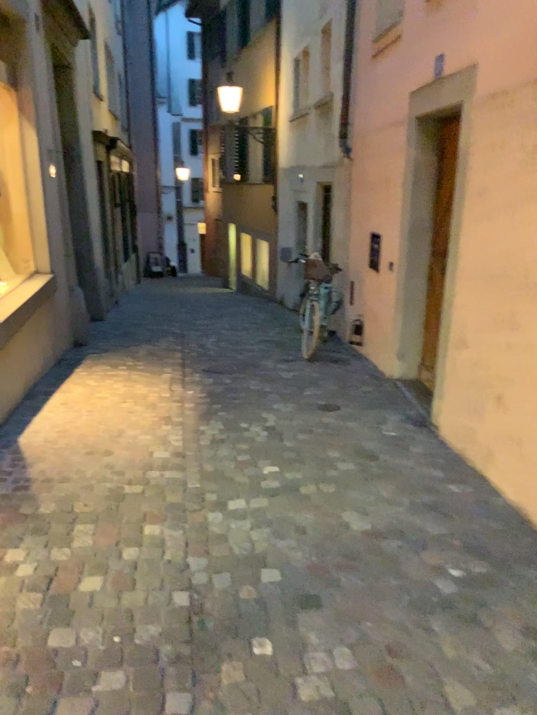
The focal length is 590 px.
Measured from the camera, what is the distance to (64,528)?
8.72 ft

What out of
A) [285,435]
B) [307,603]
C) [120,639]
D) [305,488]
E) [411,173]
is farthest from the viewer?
[411,173]

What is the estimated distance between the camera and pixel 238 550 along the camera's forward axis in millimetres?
2543

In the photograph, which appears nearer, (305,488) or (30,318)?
(305,488)

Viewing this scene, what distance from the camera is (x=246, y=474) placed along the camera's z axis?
11.0ft

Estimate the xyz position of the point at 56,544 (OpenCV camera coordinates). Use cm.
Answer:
(-90, 83, 251)

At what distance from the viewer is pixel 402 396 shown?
4.80 meters

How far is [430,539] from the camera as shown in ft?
8.47

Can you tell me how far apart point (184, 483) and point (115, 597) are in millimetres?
1062

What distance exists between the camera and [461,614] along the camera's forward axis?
208 cm

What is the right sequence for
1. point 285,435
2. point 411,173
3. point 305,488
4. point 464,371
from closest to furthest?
point 305,488 → point 464,371 → point 285,435 → point 411,173

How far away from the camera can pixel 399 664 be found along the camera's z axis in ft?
6.11

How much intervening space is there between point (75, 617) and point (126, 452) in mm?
1603

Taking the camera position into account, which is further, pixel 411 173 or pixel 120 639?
pixel 411 173

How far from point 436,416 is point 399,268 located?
1396 mm

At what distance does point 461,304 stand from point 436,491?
48.9 inches

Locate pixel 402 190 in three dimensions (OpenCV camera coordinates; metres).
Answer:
(1.08, -1.28, 4.72)

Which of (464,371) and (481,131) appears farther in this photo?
(464,371)

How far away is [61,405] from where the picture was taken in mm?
4477

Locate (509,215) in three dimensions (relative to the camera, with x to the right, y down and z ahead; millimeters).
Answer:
(1221, -681, 2977)

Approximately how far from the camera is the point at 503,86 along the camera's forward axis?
2979mm

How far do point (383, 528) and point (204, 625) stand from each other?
3.26ft

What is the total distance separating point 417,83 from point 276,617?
3.90 metres
